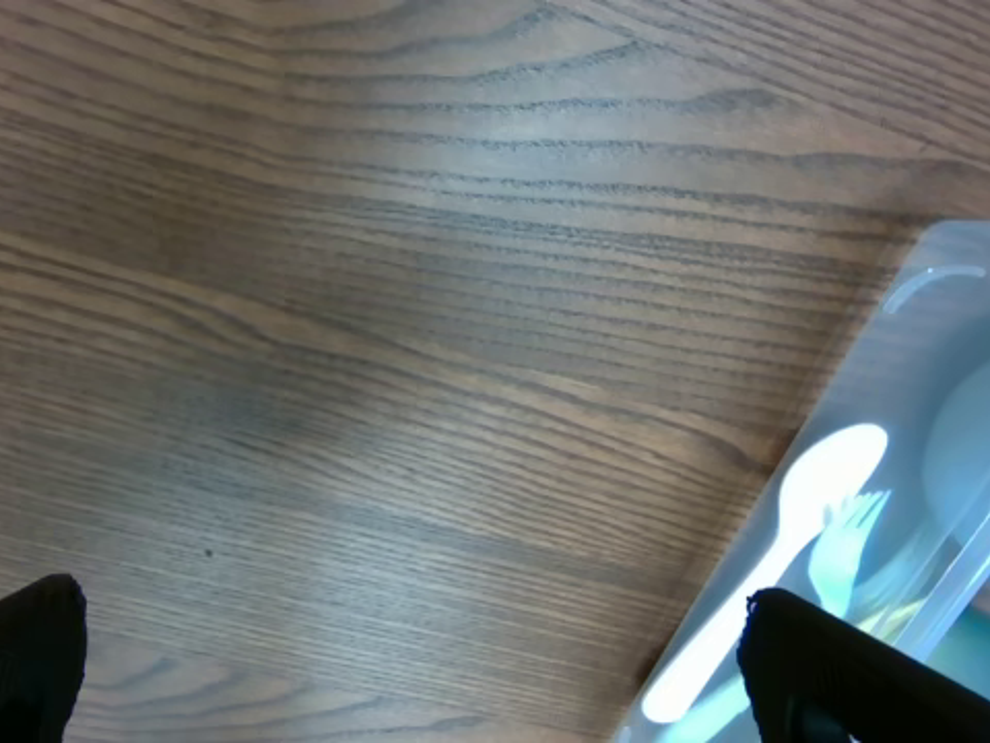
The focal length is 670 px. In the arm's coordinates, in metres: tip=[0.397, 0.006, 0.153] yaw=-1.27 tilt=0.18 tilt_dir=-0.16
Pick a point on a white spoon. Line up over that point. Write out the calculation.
White spoon: at (832, 471)
Going straight down, the gripper lands at: (381, 339)
Gap right in the image ≈ 0.180 m
Gap up in the image ≈ -0.053 m
Image right, in the arm's axes = (cos(yaw), sin(yaw)) = (cos(-1.27), sin(-1.27)) = (0.296, -0.955)
Image up, in the arm's axes = (-sin(yaw), cos(yaw)) = (0.955, 0.296)
Move = gap right * image right + gap up * image up = 0.180 * (0.296, -0.955) + (-0.053) * (0.955, 0.296) = (0.003, -0.188) m
New position = tip + move = (0.397, 0.006) + (0.003, -0.188) = (0.400, -0.182) m
Length of the move = sqrt(0.003^2 + (-0.188)^2) = 0.188 m
Already lined up (within 0.02 m)? 0.188 >= 0.02, so no
